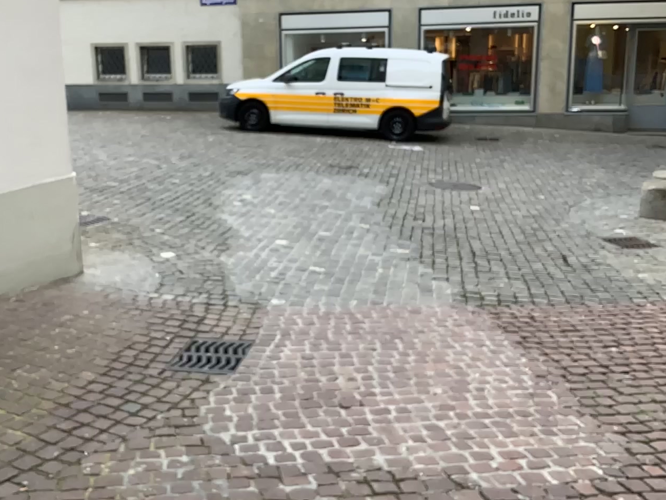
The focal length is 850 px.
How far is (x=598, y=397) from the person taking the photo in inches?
171

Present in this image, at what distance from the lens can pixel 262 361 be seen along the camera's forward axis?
4.65 metres

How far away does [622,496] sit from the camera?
3.29m

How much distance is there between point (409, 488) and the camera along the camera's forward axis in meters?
3.29

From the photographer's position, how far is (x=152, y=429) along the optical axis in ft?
12.2

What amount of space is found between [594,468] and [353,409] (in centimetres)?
109

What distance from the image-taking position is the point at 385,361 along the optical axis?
473cm

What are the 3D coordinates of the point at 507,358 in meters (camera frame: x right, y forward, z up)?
(0.98, 4.91, -0.61)

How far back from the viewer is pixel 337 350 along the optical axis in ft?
16.1

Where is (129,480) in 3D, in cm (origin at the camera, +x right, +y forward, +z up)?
(-79, 323, -89)

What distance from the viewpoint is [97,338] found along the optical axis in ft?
16.1

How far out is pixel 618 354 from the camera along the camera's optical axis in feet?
16.6

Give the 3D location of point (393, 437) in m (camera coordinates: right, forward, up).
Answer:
(0.26, 3.75, -0.82)
